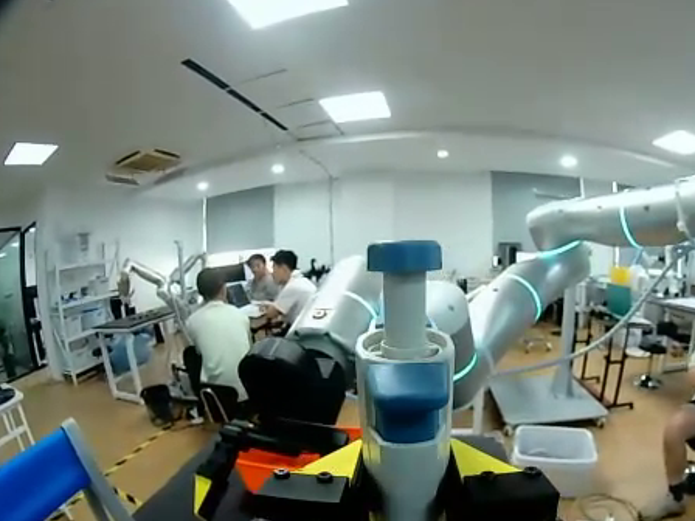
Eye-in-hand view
- the spot at x=345, y=171 depth estimate: 5.2 meters
- the spot at x=416, y=149 depth estimate: 4.1 meters
- the spot at x=365, y=146 depth estimate: 4.0 meters
- the spot at x=568, y=445 depth estimate: 1.2 meters
- the spot at x=379, y=78 depth estimate: 2.5 meters
- the spot at x=270, y=430 depth estimate: 0.3 meters
- distance camera to the spot at x=573, y=306: 1.9 meters
- distance the spot at x=568, y=445 to the spot at x=270, y=430: 1.7 meters
